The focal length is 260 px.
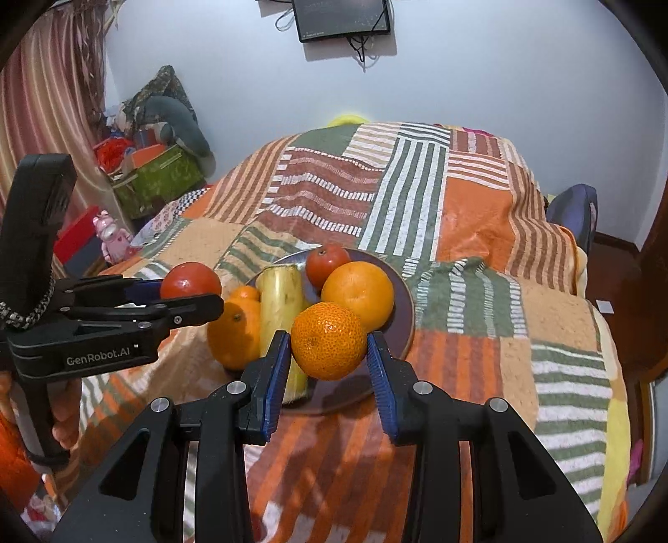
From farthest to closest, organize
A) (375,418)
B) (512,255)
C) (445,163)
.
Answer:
(445,163), (512,255), (375,418)

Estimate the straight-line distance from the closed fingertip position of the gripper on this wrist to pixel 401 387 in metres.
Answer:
0.058

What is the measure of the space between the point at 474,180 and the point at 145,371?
21.55 inches

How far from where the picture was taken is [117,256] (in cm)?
73.0

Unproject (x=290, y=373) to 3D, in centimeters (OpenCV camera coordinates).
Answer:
(-2.6, 7.0, 17.7)

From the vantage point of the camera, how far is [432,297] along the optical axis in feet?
0.790

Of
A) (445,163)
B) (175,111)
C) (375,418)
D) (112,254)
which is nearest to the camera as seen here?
(375,418)

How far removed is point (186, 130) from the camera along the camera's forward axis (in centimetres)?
116.1

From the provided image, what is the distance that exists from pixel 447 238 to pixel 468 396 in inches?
8.29

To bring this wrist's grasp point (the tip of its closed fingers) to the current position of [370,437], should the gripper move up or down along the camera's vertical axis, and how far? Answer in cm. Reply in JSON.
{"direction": "down", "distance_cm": 8.1}

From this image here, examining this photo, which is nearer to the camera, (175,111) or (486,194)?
(486,194)

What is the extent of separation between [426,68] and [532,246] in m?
1.003

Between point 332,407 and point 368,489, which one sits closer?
point 368,489

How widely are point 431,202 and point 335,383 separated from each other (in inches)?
11.14

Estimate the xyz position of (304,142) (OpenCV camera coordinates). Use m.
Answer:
(-0.043, -0.264, 0.456)

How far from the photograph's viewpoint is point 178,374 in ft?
0.741

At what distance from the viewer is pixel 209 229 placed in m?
0.412

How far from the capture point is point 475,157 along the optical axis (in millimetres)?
393

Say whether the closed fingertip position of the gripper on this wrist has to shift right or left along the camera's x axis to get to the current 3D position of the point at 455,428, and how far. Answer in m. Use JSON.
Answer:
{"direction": "right", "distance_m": 0.033}

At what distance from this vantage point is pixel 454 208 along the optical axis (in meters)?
0.328

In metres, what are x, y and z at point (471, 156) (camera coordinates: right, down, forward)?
(0.277, -0.230, 0.396)

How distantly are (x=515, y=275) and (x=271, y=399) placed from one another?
34.0 cm

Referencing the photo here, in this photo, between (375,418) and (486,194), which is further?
(486,194)

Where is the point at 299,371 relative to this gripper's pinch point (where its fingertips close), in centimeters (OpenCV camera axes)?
(-2.1, 3.3, 5.2)

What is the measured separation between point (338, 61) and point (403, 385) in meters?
1.274

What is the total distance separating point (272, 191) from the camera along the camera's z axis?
42.8 cm

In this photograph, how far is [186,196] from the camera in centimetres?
83.2
